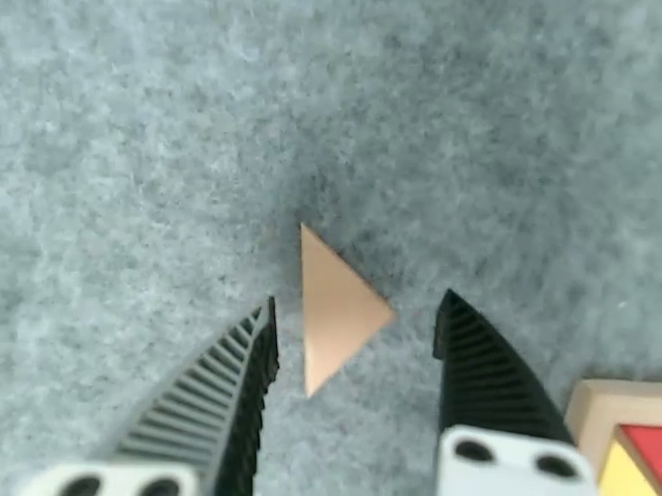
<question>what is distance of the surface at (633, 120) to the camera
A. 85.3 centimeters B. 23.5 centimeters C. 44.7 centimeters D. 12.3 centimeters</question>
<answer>D.</answer>
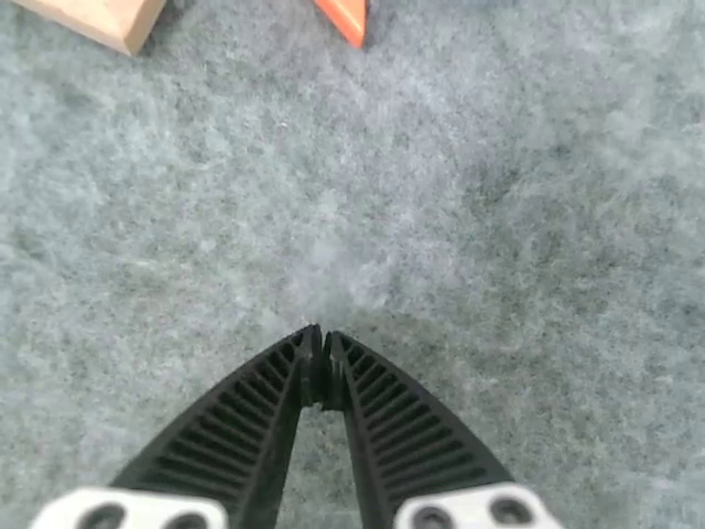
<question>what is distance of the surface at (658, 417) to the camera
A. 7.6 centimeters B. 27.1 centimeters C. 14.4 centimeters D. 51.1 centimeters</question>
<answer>C.</answer>
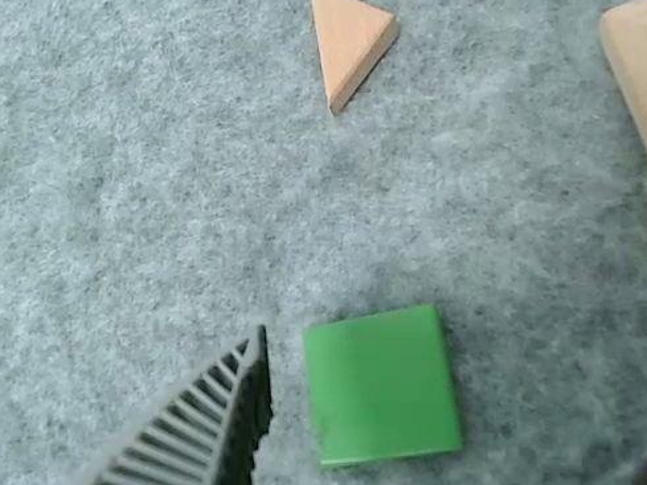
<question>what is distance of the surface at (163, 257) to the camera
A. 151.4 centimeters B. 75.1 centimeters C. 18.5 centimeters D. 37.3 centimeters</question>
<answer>C.</answer>
